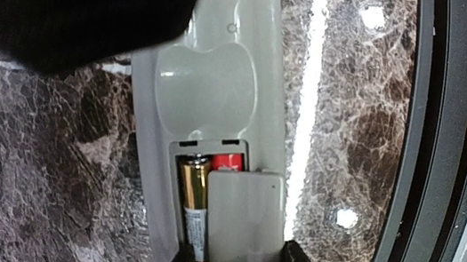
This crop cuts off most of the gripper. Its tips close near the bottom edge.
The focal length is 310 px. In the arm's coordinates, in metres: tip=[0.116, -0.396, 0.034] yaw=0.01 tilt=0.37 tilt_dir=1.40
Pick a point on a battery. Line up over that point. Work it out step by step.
Battery: pixel (193, 165)
Spot straight below the gripper: (240, 254)
Gap right in the picture ≈ -0.013 m
Gap up in the picture ≈ 0.033 m
Picture right, in the arm's axes = (cos(yaw), sin(yaw)) = (cos(0.01), sin(0.01)) = (1.000, 0.010)
Picture up, in the arm's axes = (-sin(yaw), cos(yaw)) = (-0.010, 1.000)
Move = gap right * picture right + gap up * picture up = -0.013 * (1.000, 0.010) + 0.033 * (-0.010, 1.000) = (-0.013, 0.033) m
Goal = tip + move = (0.116, -0.396) + (-0.013, 0.033) = (0.103, -0.363) m
Length of the move = sqrt((-0.013)^2 + 0.033^2) = 0.035 m
Already lined up (within 0.02 m)? 0.035 >= 0.02, so no
